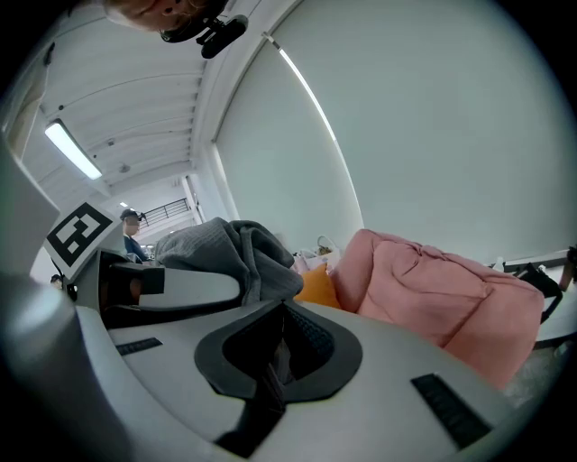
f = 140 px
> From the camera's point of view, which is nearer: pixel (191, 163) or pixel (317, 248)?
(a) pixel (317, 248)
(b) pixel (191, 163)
a
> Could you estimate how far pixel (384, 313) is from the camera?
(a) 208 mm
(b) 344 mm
b
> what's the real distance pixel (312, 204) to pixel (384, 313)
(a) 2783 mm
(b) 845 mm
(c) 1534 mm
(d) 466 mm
b
